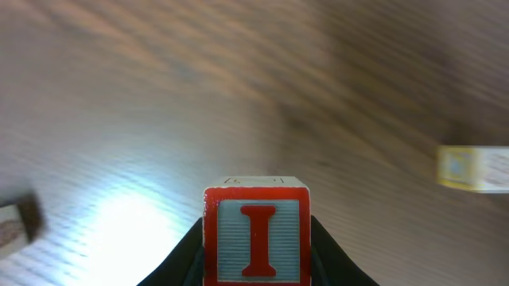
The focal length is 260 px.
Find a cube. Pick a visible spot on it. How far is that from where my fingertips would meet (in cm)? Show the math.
Where the fingertips would meet: pixel (251, 236), depth: about 9.5 cm
Cube: pixel (257, 213), depth: about 7.1 cm
Forward = object depth - fingertip depth = 7.1 - 9.5 = -2.4 cm
Right of the fingertips: about 0.2 cm
Down from the fingertips: about -1.5 cm
Total distance = sqrt(forward^2 + right^2 + down^2) = sqrt((-2.4)^2 + 0.2^2 + (-1.5)^2) = 2.8 cm
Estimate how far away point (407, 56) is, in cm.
19.7
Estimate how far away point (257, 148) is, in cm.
18.8
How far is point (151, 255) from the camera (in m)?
0.182
